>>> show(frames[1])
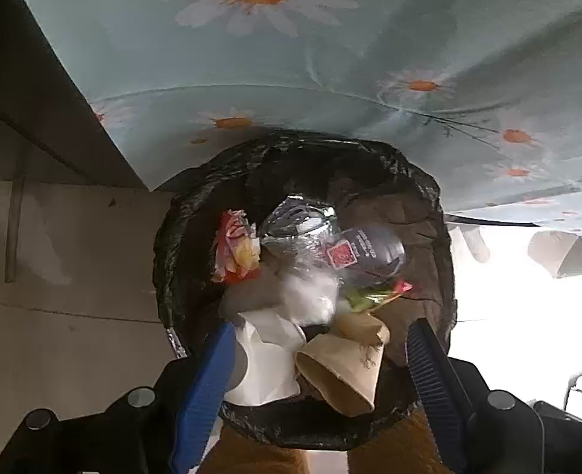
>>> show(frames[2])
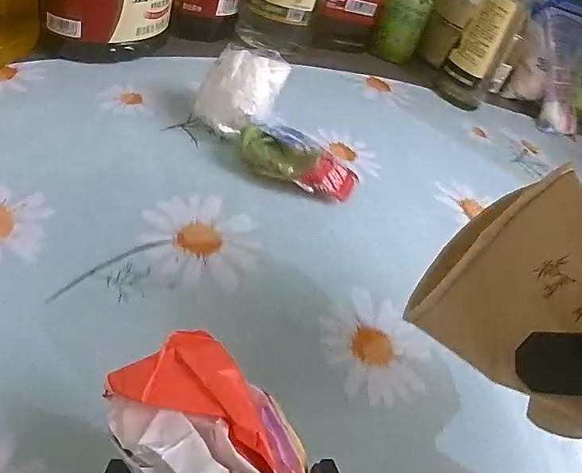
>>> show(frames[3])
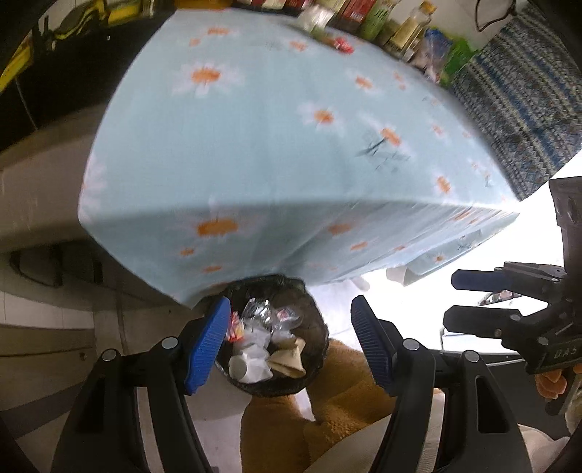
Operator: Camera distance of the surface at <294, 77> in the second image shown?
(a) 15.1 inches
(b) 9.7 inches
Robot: a
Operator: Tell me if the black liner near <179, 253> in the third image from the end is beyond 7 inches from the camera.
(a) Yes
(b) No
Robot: a
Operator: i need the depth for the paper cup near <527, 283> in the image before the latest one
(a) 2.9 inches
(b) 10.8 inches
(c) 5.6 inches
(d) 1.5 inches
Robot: c
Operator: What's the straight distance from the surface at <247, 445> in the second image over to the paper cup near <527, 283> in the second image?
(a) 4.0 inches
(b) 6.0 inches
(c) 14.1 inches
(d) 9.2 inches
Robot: a
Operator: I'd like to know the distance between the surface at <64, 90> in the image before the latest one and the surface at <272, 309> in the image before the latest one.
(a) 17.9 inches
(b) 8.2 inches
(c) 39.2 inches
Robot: b
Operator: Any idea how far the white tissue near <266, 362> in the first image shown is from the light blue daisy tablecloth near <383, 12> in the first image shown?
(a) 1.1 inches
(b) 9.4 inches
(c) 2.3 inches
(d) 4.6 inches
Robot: b
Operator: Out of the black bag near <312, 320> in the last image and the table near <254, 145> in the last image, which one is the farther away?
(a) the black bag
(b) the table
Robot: a
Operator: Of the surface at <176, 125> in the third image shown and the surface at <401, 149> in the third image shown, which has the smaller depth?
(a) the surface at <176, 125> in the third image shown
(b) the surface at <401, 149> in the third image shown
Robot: a
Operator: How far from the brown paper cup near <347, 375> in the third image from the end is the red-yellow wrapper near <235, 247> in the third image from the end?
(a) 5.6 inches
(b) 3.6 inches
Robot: a
